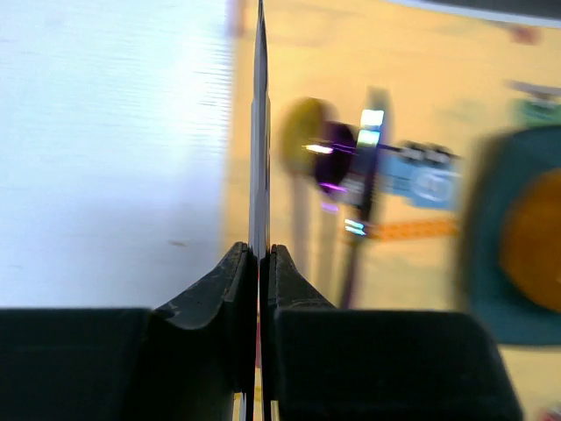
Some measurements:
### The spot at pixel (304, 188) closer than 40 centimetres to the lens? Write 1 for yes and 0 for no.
1

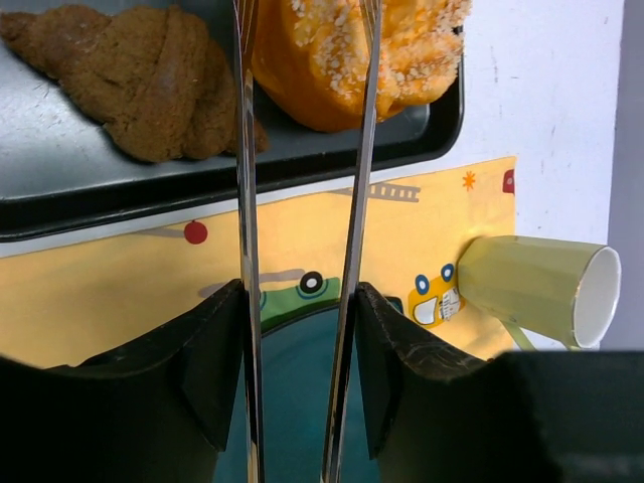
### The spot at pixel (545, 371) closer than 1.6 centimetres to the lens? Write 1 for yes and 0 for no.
0

